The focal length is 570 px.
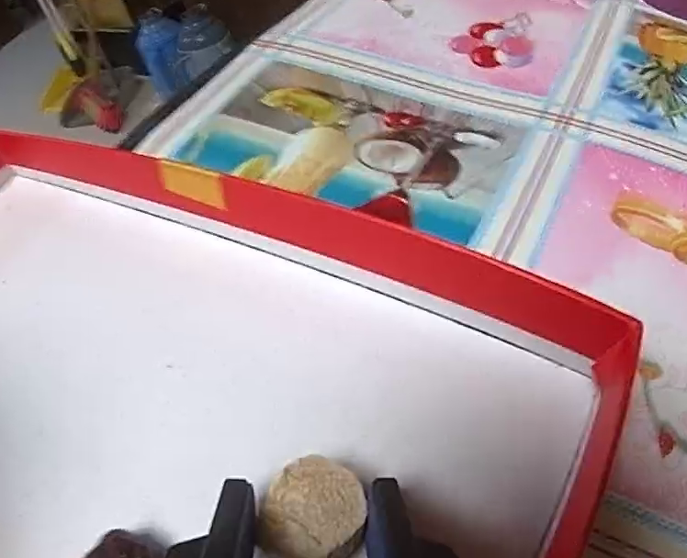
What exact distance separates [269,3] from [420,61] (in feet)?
4.35

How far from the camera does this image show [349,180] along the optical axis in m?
0.21

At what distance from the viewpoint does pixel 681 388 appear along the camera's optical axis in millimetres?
135

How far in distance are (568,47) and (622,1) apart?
82 millimetres

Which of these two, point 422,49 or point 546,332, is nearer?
point 546,332

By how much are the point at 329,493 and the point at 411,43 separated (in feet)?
0.72

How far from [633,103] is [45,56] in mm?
3001

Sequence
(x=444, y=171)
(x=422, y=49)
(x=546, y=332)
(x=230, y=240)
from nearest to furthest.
(x=546, y=332) < (x=230, y=240) < (x=444, y=171) < (x=422, y=49)

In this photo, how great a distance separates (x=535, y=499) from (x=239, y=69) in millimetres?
224

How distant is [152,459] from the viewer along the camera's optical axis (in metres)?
0.14

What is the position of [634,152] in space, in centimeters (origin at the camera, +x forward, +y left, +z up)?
(19.4, -11.2, 5.2)

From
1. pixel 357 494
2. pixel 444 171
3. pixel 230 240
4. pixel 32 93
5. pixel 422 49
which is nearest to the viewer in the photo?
pixel 357 494

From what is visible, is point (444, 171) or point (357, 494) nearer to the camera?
point (357, 494)

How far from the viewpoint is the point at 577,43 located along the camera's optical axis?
24.8 cm

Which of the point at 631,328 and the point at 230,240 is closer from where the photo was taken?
the point at 631,328

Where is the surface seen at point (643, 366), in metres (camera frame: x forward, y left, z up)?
(0.142, -0.085, -0.022)

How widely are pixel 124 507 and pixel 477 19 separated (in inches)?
10.72

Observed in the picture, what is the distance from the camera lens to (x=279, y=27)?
27.5 cm

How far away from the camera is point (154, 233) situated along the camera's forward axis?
7.44 inches

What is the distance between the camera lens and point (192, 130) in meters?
0.23

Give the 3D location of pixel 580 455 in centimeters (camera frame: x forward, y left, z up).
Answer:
(12.3, -5.8, -4.1)

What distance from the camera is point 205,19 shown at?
1.38m

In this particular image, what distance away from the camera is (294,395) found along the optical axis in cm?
14.5
